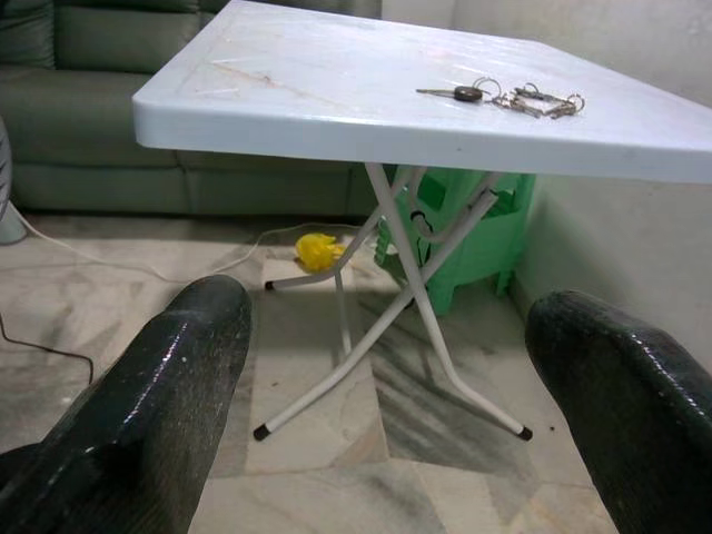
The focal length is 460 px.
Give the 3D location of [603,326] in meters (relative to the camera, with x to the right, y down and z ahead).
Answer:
(0.043, 0.010, 0.079)

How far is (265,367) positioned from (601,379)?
3.437 feet

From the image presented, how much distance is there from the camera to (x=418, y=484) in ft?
2.93

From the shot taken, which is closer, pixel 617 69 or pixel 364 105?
pixel 364 105

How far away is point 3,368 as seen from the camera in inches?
38.08

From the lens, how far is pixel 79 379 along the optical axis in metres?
0.97

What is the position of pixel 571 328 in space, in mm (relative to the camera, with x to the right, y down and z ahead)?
(40, 12, 86)

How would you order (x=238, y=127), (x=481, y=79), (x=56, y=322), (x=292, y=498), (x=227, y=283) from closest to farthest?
(x=227, y=283) → (x=238, y=127) → (x=481, y=79) → (x=292, y=498) → (x=56, y=322)

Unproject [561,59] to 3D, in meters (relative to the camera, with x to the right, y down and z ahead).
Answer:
(0.405, -0.419, 0.908)

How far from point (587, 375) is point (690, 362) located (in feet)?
0.05

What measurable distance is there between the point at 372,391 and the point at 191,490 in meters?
1.02

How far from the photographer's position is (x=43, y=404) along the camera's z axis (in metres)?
0.92

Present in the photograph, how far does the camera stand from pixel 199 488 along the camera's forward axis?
0.252 feet

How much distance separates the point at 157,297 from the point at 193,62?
2.733 feet

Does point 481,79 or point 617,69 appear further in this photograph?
point 617,69

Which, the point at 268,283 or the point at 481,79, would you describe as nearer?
the point at 481,79

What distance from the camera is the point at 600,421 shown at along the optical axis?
0.249ft

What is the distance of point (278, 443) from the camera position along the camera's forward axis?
91.9 centimetres

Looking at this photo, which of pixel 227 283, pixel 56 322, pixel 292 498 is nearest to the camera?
pixel 227 283

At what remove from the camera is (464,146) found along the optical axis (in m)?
0.45

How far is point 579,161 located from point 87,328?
1.11 metres

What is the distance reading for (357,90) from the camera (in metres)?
0.52

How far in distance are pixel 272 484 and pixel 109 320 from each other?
0.59 metres
